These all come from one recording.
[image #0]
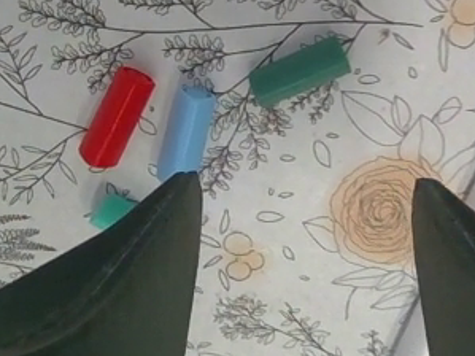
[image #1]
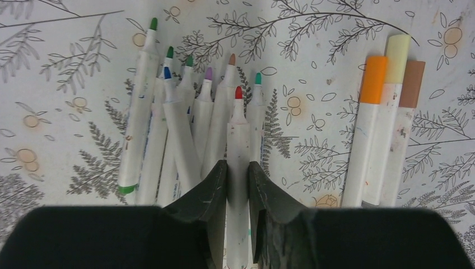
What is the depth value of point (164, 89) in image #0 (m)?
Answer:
~0.215m
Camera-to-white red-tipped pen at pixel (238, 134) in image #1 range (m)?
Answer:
~0.135m
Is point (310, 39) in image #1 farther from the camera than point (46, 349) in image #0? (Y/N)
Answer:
Y
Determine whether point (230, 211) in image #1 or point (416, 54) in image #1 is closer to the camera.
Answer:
point (230, 211) in image #1
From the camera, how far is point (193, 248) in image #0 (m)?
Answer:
~0.145m
